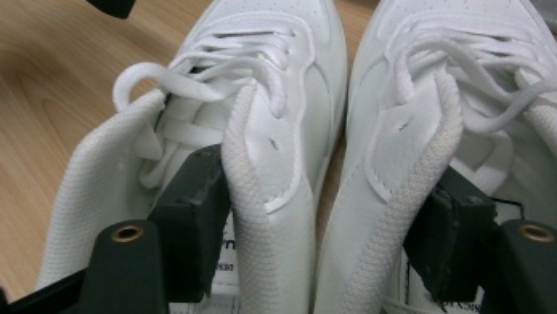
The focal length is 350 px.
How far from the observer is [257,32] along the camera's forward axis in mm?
156

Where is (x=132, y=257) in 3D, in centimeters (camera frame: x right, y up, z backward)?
(-2.5, -1.7, -6.0)

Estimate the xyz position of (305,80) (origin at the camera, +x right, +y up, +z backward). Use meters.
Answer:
(0.011, 0.030, -0.138)

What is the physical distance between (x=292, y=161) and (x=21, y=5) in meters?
0.37

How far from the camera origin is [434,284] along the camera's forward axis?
75 millimetres

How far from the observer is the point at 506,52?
5.42 inches

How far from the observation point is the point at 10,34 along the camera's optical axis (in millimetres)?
305

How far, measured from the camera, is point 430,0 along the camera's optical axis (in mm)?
169

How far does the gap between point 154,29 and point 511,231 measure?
0.930 feet

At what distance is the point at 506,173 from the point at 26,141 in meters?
0.28

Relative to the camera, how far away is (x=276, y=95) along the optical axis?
4.47 inches

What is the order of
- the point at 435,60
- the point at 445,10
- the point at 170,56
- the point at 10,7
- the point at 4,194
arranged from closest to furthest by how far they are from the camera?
1. the point at 435,60
2. the point at 445,10
3. the point at 4,194
4. the point at 170,56
5. the point at 10,7

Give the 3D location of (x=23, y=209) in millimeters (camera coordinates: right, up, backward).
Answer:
(-154, -31, -210)

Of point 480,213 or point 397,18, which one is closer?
point 480,213

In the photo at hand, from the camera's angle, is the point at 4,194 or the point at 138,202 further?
the point at 4,194

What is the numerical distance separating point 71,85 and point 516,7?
0.29 meters

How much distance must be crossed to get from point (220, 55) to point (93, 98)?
0.16 m

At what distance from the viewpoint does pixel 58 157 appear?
0.23 metres

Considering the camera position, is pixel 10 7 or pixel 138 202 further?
pixel 10 7

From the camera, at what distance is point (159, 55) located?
0.865 feet

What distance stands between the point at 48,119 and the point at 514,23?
28.7 centimetres

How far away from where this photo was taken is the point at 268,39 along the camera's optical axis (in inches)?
5.79

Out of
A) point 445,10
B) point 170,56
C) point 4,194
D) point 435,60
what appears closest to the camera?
point 435,60
